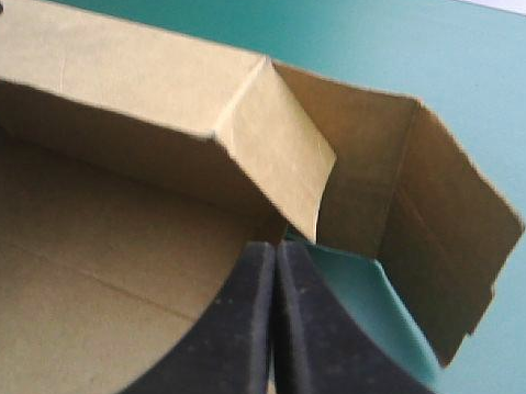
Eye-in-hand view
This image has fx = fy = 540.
Please say if the box at (x=33, y=229) is on the left or right of the tool.
Left

How far away from the viewer does the box at (x=33, y=229) sit? Answer in centimeters.
Around 46.5 cm

